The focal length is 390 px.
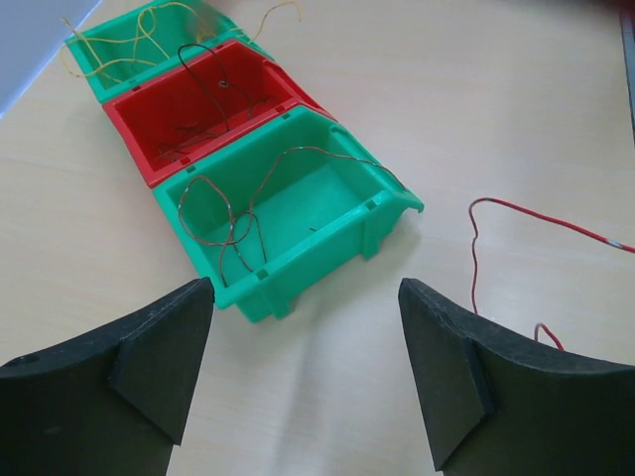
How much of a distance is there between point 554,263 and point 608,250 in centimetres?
4.8

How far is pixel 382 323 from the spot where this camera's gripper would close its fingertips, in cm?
17.5

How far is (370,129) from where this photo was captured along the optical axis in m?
0.407

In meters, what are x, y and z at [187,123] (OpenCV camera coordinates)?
(-0.139, -0.125, 0.402)

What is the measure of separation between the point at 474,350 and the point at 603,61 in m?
0.497

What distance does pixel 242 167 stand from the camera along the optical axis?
32.3 centimetres

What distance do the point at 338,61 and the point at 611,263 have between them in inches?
13.82

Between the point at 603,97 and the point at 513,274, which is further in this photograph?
the point at 603,97

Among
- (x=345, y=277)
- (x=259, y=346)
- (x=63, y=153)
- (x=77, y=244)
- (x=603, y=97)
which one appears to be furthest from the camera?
(x=63, y=153)

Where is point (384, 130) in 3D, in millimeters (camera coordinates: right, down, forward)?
(67, -118, 405)

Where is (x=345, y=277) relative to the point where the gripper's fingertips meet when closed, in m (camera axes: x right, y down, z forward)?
(0.027, 0.012, 0.181)

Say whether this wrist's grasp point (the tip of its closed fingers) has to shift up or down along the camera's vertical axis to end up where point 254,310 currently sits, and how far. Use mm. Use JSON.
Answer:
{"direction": "down", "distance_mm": 35}

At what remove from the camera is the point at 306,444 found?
27.3 cm

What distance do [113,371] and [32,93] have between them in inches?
22.11

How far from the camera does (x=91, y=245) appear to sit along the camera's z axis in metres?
0.369

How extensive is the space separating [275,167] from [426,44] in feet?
0.882

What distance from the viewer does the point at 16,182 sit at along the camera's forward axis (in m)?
0.416

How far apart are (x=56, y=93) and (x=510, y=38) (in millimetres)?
562

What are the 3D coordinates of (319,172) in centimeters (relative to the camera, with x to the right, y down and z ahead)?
(0.0, -7.0, 38.3)

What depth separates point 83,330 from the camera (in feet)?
1.076

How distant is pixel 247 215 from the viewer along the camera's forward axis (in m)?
0.365

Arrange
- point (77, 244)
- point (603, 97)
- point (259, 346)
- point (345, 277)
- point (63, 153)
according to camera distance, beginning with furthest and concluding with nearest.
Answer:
point (63, 153) > point (603, 97) > point (77, 244) > point (345, 277) > point (259, 346)

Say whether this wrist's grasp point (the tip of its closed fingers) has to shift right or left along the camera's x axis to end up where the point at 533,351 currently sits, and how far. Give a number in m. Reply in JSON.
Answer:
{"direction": "right", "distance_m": 0.049}

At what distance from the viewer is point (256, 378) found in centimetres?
29.7

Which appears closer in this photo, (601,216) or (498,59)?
(601,216)

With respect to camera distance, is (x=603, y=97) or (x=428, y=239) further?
(x=603, y=97)

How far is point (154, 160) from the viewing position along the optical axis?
40.0 cm
